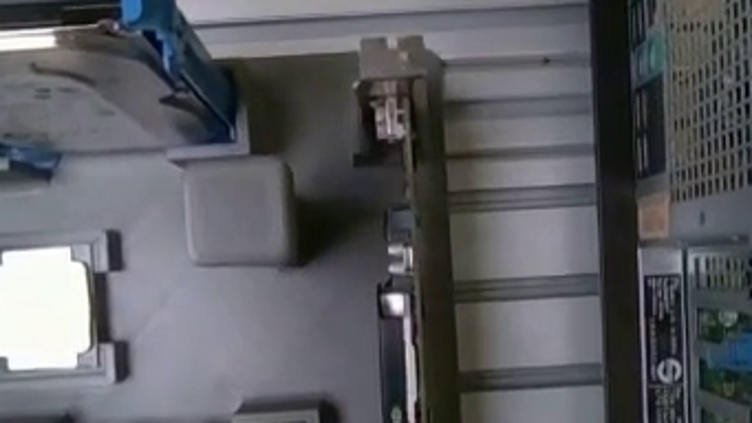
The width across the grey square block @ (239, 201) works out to 3 cm.
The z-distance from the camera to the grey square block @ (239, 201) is 23 cm.
